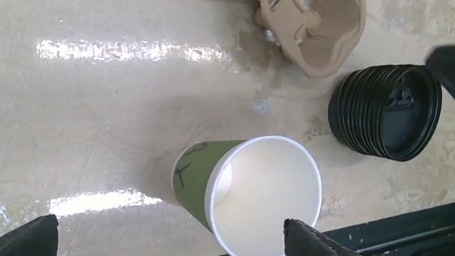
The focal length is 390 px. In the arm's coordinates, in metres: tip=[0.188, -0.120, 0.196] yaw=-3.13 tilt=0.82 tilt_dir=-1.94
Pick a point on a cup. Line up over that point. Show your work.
Cup: pixel (240, 187)
Where the gripper would land: (92, 170)
Offset right in the image: about 0.131 m
Offset up in the image: about -0.021 m
Image right, in the arm's axes = (cos(yaw), sin(yaw)) = (cos(-3.13), sin(-3.13)) = (-1.000, -0.012)
Image up, in the arm's axes = (-sin(yaw), cos(yaw)) = (0.012, -1.000)
Move = offset right * image right + offset up * image up = 0.131 * (-1.000, -0.012) + (-0.021) * (0.012, -1.000) = (-0.131, 0.019) m
Goal = tip + move = (0.188, -0.120) + (-0.131, 0.019) = (0.057, -0.101) m
Distance to move = sqrt((-0.131)^2 + 0.019^2) = 0.132 m
Lined up already (within 0.02 m)? 0.132 >= 0.02, so no
